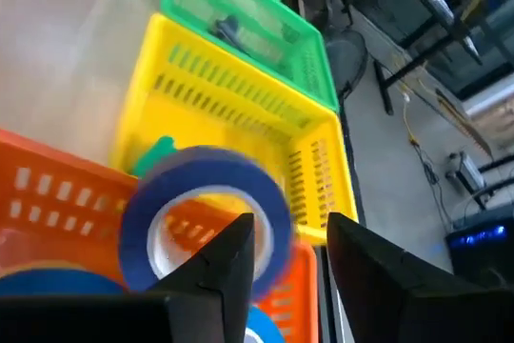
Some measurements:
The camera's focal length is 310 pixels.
Question: Which side edge of the image is the blue tape roll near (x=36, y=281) close to, left or right?
[A] left [B] right
Answer: A

Question: If a tool sits on the left side of the blue tape roll in the camera's view and pushes it sideways, will the blue tape roll move away from the gripper?
[A] yes [B] no
Answer: B

